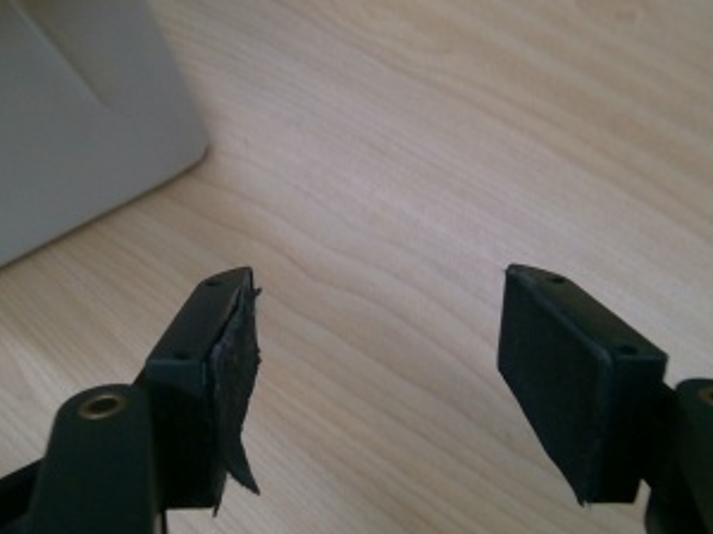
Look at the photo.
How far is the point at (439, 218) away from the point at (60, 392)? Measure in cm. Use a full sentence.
The segment joining the point at (439, 218) and the point at (60, 392) has a length of 16.6 centimetres.

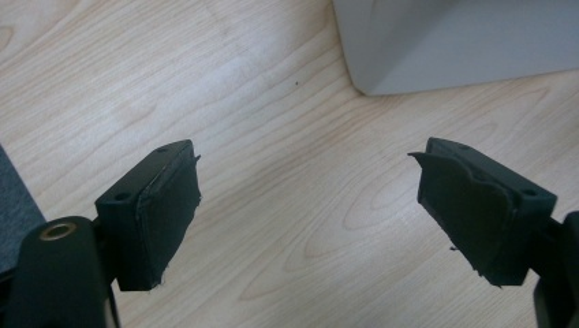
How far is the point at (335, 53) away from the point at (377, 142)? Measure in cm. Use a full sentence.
The segment joining the point at (335, 53) and the point at (377, 142) has a length of 6.6 centimetres.

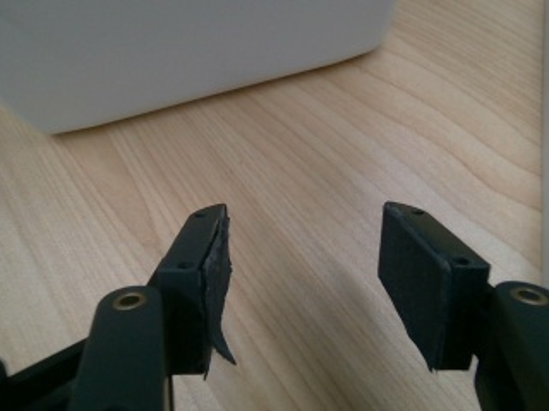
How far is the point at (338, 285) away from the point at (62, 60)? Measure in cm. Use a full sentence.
The segment joining the point at (338, 285) and the point at (62, 60) has a length of 11.3 centimetres.

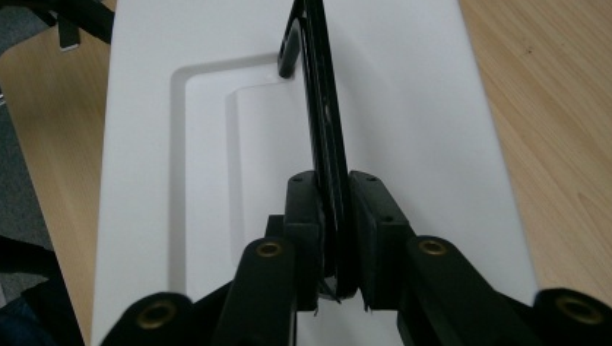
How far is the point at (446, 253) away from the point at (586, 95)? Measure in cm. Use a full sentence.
The segment joining the point at (446, 253) and the point at (586, 95) has a length of 31.3 centimetres.

